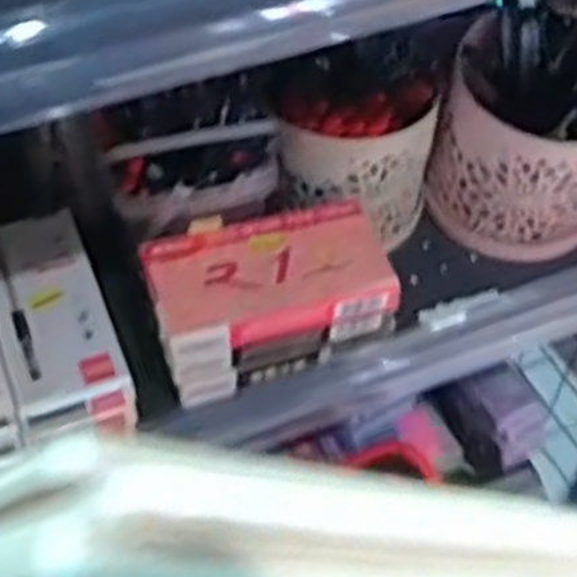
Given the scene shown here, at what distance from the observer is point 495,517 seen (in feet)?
0.662

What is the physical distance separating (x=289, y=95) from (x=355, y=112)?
0.151ft

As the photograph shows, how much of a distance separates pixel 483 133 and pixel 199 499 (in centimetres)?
58.5

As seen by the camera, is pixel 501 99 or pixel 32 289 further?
pixel 501 99

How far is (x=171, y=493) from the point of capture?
0.510 feet

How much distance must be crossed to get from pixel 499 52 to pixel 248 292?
0.874 feet

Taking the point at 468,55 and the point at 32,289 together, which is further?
the point at 468,55

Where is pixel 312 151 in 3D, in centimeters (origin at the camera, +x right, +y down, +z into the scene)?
(1.6, -9.4, 69.3)

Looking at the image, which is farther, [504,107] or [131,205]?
[504,107]

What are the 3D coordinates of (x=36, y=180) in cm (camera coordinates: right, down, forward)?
(-18.6, -8.0, 73.6)

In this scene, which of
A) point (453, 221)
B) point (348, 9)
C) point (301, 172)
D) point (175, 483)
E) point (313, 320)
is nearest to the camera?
point (175, 483)

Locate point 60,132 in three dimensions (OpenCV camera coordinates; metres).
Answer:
(-0.159, -0.109, 0.695)

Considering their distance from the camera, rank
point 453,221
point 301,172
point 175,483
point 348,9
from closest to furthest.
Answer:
point 175,483 < point 348,9 < point 301,172 < point 453,221

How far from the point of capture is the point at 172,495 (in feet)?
0.510

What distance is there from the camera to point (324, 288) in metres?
0.640

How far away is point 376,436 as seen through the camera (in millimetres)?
884

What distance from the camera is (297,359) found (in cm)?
68.1

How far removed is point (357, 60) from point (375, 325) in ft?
0.615

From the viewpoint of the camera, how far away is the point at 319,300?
0.638 m

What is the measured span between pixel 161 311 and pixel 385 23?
10.17 inches

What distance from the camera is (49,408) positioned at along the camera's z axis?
595 mm

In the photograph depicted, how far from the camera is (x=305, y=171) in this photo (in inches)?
27.67

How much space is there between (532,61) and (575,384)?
362mm
